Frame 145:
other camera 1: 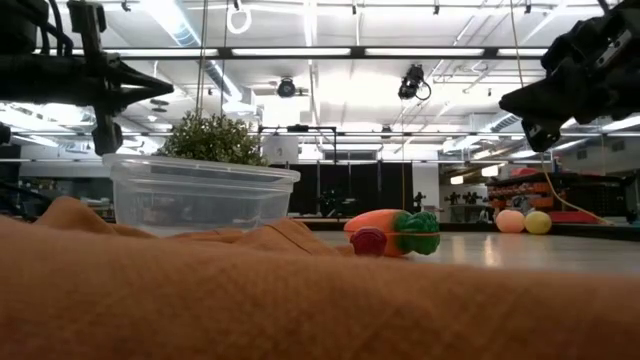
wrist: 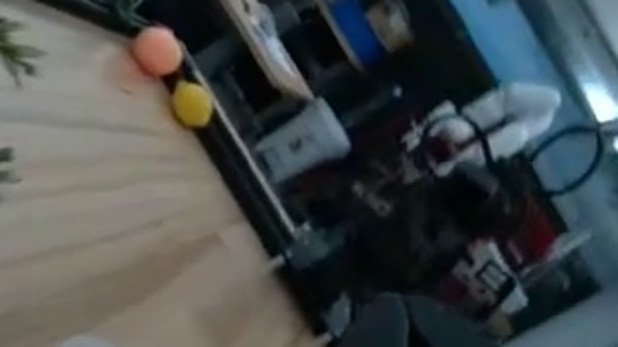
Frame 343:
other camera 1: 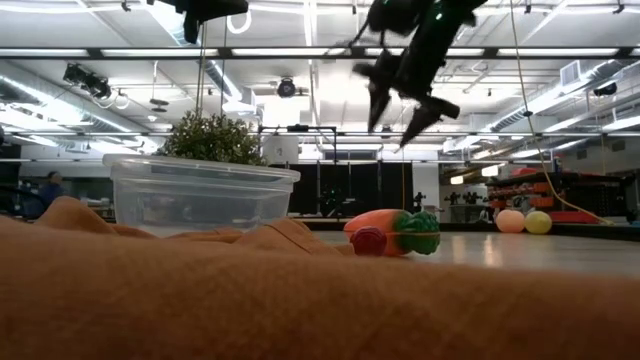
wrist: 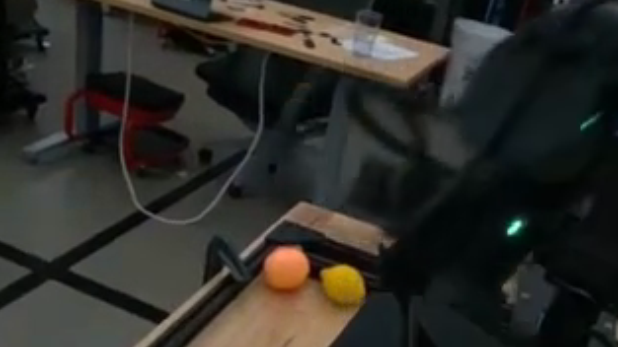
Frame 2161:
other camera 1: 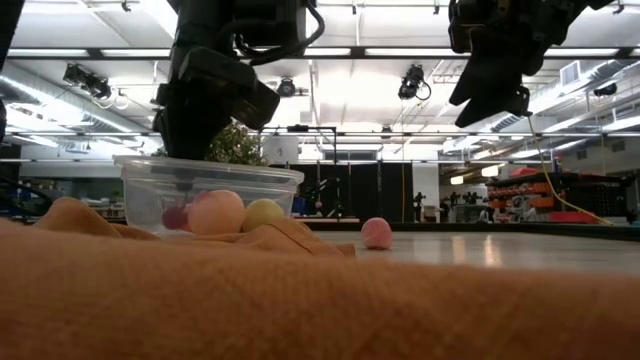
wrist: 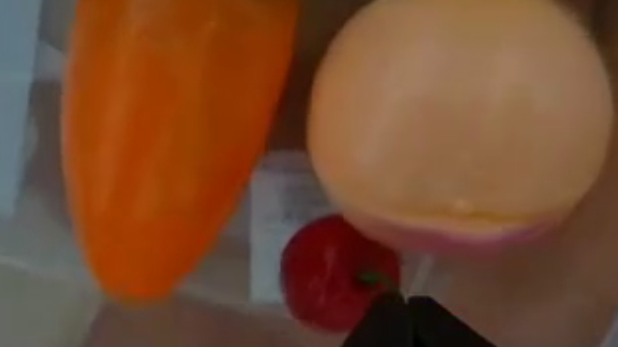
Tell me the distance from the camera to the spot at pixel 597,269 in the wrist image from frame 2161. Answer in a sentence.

The spot at pixel 597,269 in the wrist image from frame 2161 has a depth from the camera of 0.15 m.

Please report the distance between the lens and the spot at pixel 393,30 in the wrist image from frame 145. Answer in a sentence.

The estimated depth of the spot at pixel 393,30 in the wrist image from frame 145 from the camera is 4.59 m.

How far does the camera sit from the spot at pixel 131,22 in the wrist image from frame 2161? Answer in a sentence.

The distance between the lens and the spot at pixel 131,22 in the wrist image from frame 2161 is 0.10 m.

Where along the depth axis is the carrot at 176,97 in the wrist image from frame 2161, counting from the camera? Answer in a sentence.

The carrot at 176,97 in the wrist image from frame 2161 has a depth from the camera of 0.10 m.

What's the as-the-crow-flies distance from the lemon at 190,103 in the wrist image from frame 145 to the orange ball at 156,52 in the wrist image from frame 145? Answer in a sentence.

A string stretched from the lemon at 190,103 in the wrist image from frame 145 to the orange ball at 156,52 in the wrist image from frame 145 would measure 0.07 m.

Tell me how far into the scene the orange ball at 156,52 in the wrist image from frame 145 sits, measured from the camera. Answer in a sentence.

The range from the camera to the orange ball at 156,52 in the wrist image from frame 145 is 0.73 m.

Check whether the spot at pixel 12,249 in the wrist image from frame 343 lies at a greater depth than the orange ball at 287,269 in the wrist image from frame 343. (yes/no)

yes

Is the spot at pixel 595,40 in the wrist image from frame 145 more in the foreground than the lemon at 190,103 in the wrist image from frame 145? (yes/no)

no

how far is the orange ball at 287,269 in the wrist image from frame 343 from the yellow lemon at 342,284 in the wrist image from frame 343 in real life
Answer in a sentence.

In the real scene, the yellow lemon at 342,284 in the wrist image from frame 343 and the orange ball at 287,269 in the wrist image from frame 343 are separated by 0.07 m, point to point.

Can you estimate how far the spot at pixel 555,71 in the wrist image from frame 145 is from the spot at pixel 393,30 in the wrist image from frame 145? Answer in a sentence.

The segment joining the spot at pixel 393,30 in the wrist image from frame 145 and the spot at pixel 555,71 in the wrist image from frame 145 has a length of 1.16 m.

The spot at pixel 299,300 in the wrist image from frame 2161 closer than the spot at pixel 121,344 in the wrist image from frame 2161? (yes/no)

yes

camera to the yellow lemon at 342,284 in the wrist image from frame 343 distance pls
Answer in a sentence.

Relative to the camera, the yellow lemon at 342,284 in the wrist image from frame 343 sits at a depth of 0.74 m.

